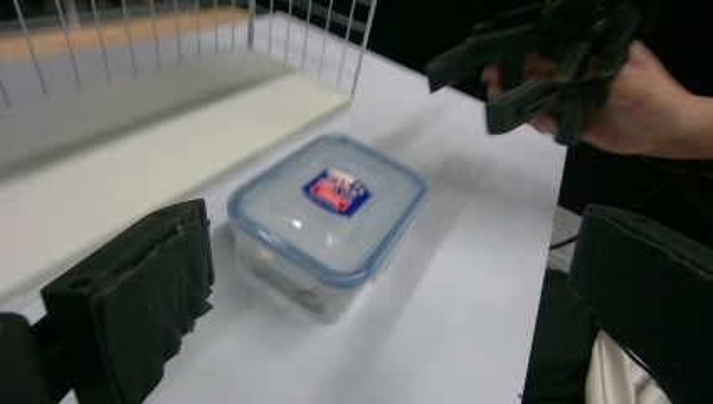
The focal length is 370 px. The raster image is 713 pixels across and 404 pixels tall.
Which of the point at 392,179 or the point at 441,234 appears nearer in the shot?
the point at 392,179

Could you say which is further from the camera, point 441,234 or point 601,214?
point 441,234

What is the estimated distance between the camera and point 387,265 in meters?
0.261

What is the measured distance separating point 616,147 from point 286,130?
0.927 ft

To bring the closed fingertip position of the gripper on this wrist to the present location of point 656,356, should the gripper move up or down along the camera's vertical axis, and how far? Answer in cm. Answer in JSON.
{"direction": "down", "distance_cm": 2.2}

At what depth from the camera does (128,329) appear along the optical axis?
6.1 cm

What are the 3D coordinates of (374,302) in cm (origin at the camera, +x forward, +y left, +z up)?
(23.8, -1.1, -6.5)

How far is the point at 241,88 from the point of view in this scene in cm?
37.4

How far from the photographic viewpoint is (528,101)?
230mm

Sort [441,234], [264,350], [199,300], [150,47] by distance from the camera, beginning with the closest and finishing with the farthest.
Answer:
[199,300], [264,350], [441,234], [150,47]

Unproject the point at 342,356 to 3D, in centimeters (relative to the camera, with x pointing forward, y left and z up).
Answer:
(20.6, 0.8, -8.7)

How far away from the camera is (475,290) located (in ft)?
0.873

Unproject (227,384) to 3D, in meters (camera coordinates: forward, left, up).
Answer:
(0.181, 0.064, -0.091)

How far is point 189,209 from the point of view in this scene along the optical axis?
0.082 meters

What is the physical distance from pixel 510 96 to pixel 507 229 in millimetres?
141

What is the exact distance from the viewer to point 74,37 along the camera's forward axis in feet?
1.228

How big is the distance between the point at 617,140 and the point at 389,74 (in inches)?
12.57

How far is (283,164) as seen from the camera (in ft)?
0.784

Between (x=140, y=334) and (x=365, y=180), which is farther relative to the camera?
(x=365, y=180)

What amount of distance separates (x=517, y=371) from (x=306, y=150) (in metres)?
0.198

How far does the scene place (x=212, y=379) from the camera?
0.181 m

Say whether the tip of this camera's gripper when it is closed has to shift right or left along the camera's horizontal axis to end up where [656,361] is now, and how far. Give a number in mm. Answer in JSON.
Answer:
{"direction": "right", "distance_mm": 48}

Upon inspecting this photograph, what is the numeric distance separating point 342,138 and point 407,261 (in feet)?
0.343

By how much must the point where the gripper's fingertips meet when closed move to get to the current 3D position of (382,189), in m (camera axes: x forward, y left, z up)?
(0.134, -0.008, 0.016)

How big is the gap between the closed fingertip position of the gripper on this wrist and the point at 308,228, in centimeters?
9.7

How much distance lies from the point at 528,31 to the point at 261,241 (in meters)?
0.241

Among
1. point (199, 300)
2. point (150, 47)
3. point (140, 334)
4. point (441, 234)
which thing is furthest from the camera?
point (150, 47)
